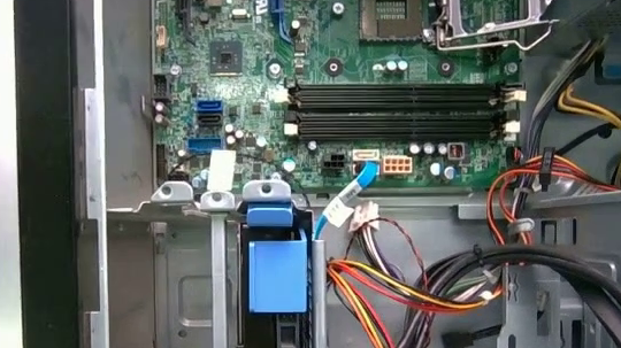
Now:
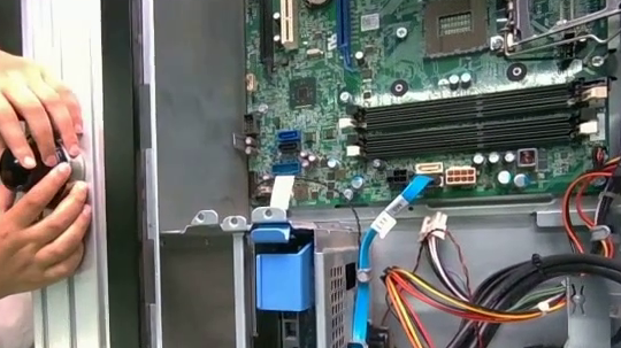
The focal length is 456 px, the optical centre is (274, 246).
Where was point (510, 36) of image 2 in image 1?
[441, 30]
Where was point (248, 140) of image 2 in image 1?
[160, 107]
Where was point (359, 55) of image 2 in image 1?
[295, 25]
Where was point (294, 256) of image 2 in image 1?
[298, 244]
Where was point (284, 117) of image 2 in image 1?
[202, 84]
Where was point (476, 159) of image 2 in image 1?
[413, 149]
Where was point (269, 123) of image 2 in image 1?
[183, 89]
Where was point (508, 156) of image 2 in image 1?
[442, 149]
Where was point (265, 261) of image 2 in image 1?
[259, 249]
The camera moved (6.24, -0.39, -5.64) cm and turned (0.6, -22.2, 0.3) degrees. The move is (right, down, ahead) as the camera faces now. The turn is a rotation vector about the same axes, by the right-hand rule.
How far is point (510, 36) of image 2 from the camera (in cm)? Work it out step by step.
Match in image 1: (441, 30)
Lens distortion: small
With the camera's turn undone = (441, 30) rotated by (-0.6, 22.2, -0.3) degrees = (686, -23)
Shift in x = 686 - 510 = 176 px
Pixels from centre = 686 - 274 = 412 px
Depth = (focal length * move right - pixels from centre * move ahead) / shift = (456 * 6.24 - 412 * (-5.64)) / 176 = (2845.44 - (-2323.68)) / 176 = 5169.12 / 176 = 29.4 cm
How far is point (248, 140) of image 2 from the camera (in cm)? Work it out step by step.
Match in image 1: (160, 107)
Lens distortion: small
With the camera's turn undone = (160, 107) rotated by (-0.6, 22.2, -0.3) degrees = (339, 115)
Shift in x = 339 - 248 = 91 px
Pixels from centre = 339 - 274 = 65 px
Depth = (focal length * move right - pixels from centre * move ahead) / shift = (456 * 6.24 - 65 * (-5.64)) / 91 = (2845.44 - (-366.6)) / 91 = 3212.04 / 91 = 35.3 cm
